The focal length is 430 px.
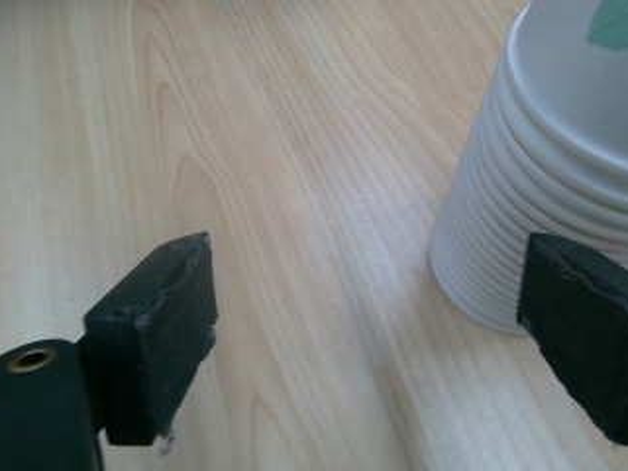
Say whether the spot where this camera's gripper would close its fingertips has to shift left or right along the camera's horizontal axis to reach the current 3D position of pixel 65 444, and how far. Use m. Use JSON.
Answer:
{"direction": "left", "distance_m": 0.043}

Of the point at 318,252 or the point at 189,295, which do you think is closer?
the point at 189,295

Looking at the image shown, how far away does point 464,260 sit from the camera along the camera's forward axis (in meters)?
0.153

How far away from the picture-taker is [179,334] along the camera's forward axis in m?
0.078

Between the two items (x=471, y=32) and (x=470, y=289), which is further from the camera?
(x=471, y=32)

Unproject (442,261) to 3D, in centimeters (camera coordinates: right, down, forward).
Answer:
(5.3, 1.1, 17.4)

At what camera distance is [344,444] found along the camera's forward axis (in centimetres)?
15.6

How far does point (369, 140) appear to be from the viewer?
225 millimetres

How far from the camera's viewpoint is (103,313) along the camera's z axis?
6.7cm

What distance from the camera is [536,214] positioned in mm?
104

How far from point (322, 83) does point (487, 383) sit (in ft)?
0.588

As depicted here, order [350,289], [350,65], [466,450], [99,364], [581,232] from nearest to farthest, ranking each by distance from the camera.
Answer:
[99,364]
[581,232]
[466,450]
[350,289]
[350,65]

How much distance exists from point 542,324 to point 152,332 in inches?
2.95

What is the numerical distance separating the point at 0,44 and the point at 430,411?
0.326m

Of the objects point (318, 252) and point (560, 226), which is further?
point (318, 252)

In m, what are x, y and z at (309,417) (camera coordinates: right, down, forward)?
(-0.002, 0.068, 0.161)

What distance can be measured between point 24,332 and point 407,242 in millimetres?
169

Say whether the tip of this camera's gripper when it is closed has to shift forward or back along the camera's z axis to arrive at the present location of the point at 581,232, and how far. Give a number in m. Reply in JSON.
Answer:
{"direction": "back", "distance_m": 0.021}

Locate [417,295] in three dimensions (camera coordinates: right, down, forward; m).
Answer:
(0.044, 0.026, 0.182)

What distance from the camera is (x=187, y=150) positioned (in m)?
0.227

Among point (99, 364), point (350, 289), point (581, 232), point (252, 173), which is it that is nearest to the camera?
point (99, 364)

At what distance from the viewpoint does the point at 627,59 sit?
2.89 inches

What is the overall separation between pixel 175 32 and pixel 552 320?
0.908 ft

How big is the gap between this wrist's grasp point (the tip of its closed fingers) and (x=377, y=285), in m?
0.076

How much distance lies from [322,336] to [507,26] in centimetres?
23.0

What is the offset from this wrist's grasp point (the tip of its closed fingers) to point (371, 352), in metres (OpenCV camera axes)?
(0.010, 0.041, 0.059)

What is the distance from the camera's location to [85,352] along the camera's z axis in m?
0.068
